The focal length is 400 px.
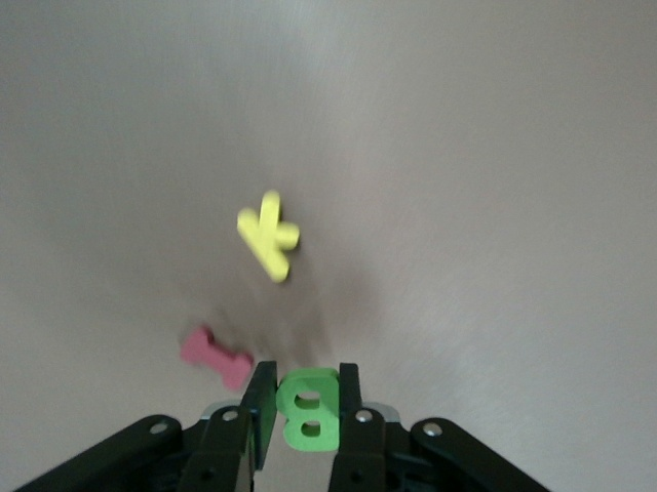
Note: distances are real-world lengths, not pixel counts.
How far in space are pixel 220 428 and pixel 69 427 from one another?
0.132 metres

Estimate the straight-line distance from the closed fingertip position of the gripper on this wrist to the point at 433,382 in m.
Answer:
0.066

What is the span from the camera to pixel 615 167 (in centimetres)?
18.3

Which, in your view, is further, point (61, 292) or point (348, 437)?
point (61, 292)

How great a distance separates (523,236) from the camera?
186 mm

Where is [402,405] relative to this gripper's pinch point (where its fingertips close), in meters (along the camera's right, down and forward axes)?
(0.045, 0.013, 0.029)

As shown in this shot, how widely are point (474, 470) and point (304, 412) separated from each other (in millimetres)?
70

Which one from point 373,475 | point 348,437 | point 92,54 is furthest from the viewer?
point 92,54

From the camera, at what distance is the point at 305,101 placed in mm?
180

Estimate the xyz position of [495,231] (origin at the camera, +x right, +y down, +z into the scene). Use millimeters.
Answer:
(76, -9, 186)

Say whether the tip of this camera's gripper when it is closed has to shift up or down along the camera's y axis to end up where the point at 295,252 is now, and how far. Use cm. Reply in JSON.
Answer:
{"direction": "up", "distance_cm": 6.1}

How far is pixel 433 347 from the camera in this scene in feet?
0.625

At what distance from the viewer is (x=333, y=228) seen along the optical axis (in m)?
0.185

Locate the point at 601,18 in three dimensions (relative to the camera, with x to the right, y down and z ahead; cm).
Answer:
(12.1, -10.4, 17.7)

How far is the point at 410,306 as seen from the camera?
0.619ft

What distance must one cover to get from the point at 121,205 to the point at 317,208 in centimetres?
9.1

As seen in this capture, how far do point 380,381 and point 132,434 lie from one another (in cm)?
11.5

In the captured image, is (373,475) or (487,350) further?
(487,350)

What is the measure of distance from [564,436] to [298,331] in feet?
0.463

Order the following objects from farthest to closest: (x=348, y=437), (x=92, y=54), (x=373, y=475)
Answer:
(x=92, y=54), (x=348, y=437), (x=373, y=475)

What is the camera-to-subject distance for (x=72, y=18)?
0.578 ft

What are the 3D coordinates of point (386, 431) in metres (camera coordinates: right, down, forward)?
(0.016, 0.054, 0.119)

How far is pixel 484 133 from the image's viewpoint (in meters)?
0.182

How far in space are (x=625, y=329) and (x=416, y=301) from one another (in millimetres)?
103

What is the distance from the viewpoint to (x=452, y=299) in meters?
0.188

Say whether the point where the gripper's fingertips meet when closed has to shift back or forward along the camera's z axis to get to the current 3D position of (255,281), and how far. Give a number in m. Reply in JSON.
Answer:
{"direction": "forward", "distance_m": 0.023}
